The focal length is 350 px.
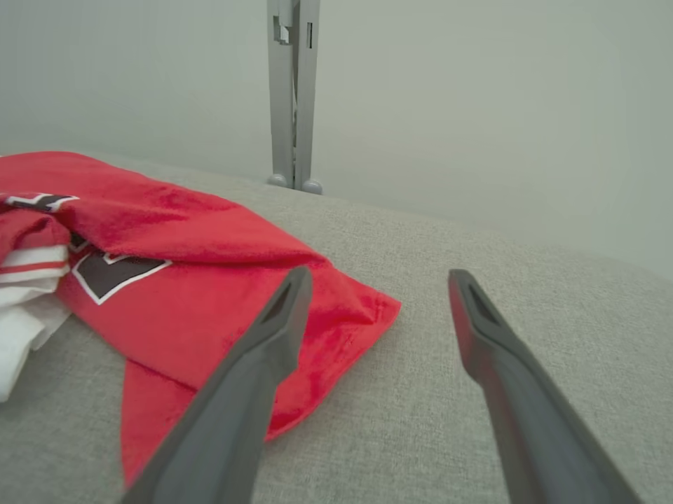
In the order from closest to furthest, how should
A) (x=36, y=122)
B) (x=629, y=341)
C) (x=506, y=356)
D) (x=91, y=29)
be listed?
(x=506, y=356)
(x=629, y=341)
(x=91, y=29)
(x=36, y=122)

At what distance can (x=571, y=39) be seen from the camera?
0.468m

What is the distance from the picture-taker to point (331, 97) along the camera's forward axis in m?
0.592

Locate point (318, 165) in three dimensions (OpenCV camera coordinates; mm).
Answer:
(-33, -167, 672)

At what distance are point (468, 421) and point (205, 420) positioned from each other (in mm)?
164

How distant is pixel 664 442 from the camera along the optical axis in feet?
0.598

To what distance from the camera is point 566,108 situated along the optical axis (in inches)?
20.56

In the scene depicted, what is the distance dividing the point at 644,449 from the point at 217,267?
0.270 meters

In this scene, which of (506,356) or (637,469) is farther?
(637,469)

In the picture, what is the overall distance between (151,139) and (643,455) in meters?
0.831

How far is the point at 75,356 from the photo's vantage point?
193mm

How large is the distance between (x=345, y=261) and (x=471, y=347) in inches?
7.86

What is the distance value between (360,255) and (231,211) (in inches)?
4.21

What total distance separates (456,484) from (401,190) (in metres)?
0.562

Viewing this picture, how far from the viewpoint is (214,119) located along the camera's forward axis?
2.162ft

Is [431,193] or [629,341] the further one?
[431,193]

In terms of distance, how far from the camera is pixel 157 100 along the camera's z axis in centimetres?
65.9

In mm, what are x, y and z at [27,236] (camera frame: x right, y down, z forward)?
(-156, -8, 183)

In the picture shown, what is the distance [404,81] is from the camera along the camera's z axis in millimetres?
551

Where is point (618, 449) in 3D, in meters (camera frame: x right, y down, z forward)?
(0.158, 0.111, 0.177)

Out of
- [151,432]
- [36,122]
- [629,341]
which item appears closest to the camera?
[151,432]

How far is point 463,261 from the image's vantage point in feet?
0.988

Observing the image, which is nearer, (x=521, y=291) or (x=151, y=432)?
(x=151, y=432)
